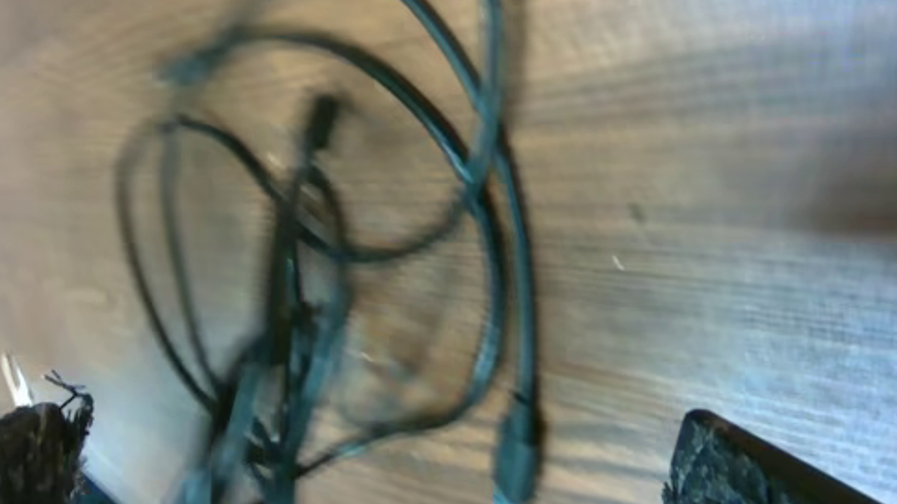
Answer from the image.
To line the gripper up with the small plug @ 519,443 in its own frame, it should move 4 cm right and 7 cm down.
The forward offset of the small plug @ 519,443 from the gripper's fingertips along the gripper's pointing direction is 6 cm.
